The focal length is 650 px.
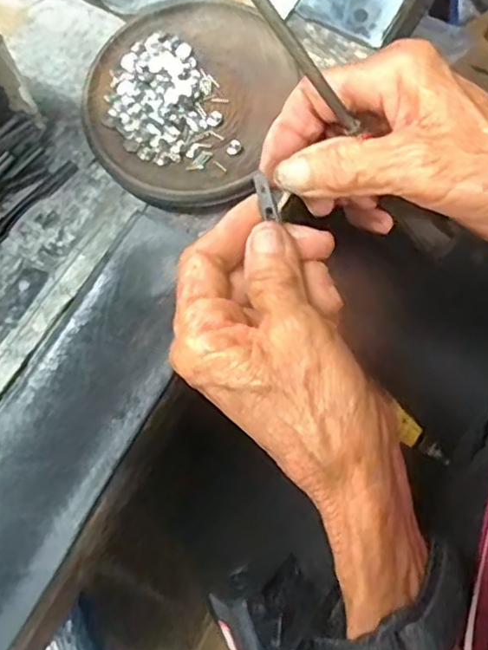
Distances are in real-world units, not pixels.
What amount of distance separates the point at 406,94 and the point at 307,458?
0.13m

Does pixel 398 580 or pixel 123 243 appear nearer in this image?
pixel 398 580

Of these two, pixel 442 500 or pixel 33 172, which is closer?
pixel 33 172

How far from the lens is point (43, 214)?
1.108 feet

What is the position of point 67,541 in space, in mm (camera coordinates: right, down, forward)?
(-74, 92, 296)

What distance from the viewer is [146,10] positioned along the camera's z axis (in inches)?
13.51

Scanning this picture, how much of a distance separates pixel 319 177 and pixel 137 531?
0.77 metres

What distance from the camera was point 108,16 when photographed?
360 millimetres

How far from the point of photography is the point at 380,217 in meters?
0.26

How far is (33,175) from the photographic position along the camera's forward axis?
0.34 m

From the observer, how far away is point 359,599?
21.9 cm

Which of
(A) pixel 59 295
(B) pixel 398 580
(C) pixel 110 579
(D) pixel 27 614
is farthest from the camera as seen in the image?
(C) pixel 110 579

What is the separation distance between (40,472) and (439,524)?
0.28 metres

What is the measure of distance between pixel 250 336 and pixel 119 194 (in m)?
0.14

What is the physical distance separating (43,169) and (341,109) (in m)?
0.17

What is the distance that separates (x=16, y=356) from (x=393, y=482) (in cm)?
18.8

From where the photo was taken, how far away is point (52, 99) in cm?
34.9

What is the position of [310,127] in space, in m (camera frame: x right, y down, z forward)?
(0.027, -0.079, 0.252)

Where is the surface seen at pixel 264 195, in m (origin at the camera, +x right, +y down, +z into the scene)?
(0.009, -0.051, 0.251)

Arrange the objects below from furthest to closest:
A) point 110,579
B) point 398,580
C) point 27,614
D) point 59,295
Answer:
point 110,579, point 59,295, point 27,614, point 398,580

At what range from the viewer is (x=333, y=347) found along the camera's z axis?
22.0 centimetres

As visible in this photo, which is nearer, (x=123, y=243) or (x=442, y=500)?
(x=123, y=243)

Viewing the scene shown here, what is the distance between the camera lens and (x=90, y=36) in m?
0.36
